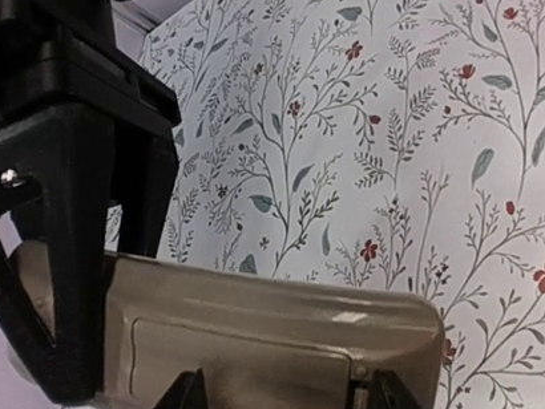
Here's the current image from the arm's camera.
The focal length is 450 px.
Operator: So which is further, point 197,104 or point 412,347?
Robot: Point 197,104
Operator: How far into the scene is the remote control at pixel 265,314, counting from the camera? Use centimetres. Say it as you would aloud.
Robot: Ten centimetres
Operator: Distance of point 57,408 from the lens? Use centimetres. Say it as you would aloud.
Robot: Fifty-five centimetres
Operator: How far into the scene is point 354,302, counting from the camera? Use centimetres. Say it as you would aloud.
Robot: Ten centimetres
Operator: Based on this photo, what's the distance between point 412,347 and the remote control at pixel 265,314? Use centimetres. Say it as you would aloud.
Robot: Three centimetres
